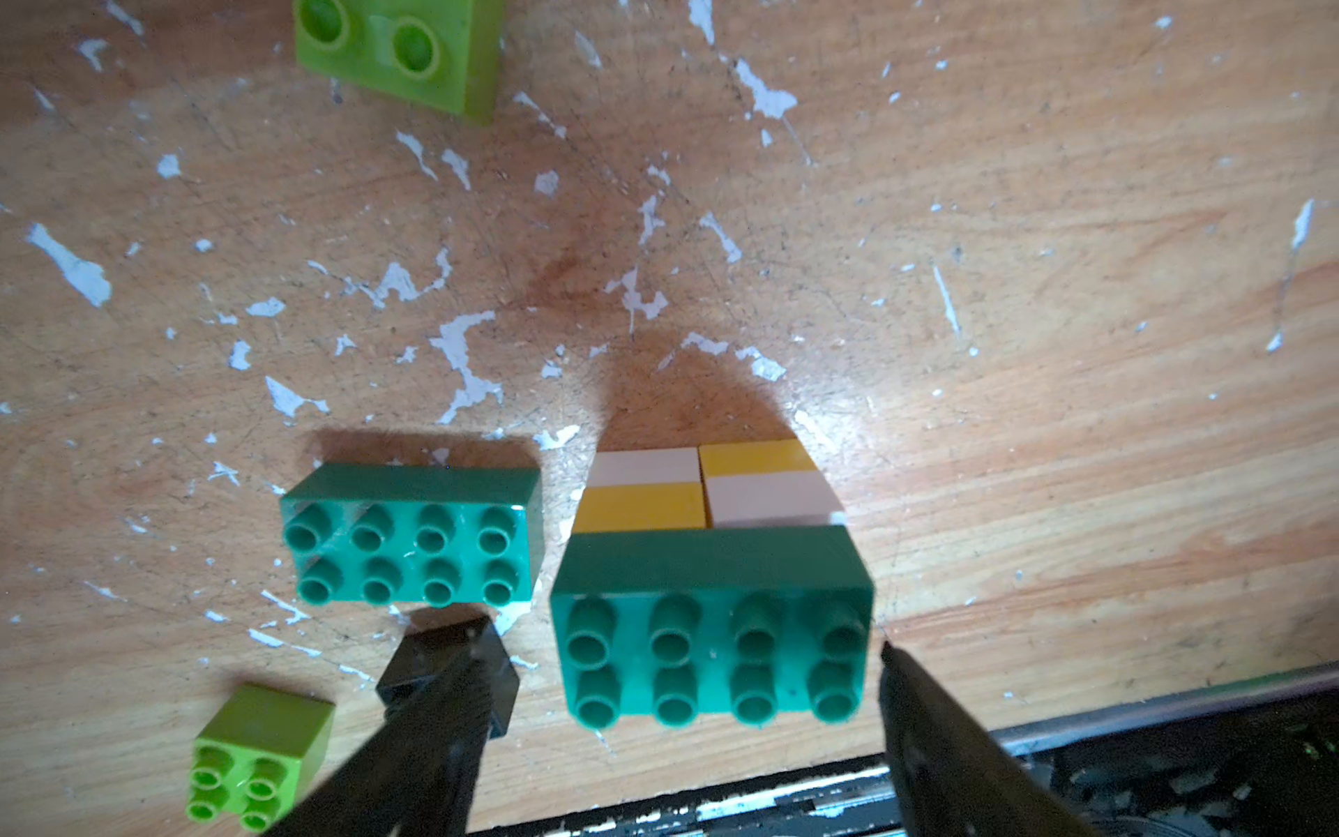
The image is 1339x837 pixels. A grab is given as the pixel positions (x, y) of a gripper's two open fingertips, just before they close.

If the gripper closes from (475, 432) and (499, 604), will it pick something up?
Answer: Yes

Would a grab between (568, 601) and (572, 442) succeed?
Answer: No

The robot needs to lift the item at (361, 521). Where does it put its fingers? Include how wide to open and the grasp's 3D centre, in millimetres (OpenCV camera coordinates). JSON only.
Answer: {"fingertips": [[434, 394], [484, 630]], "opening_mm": 79, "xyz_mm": [-66, 33, 143]}

